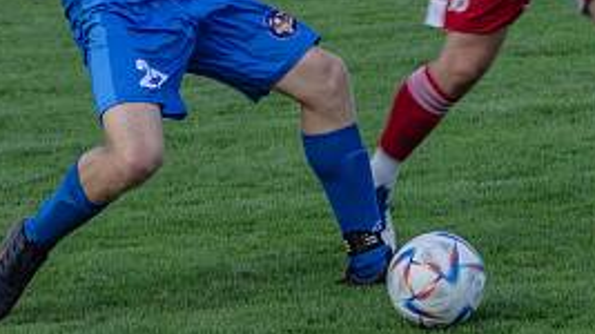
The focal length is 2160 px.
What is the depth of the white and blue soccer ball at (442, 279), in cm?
557.8
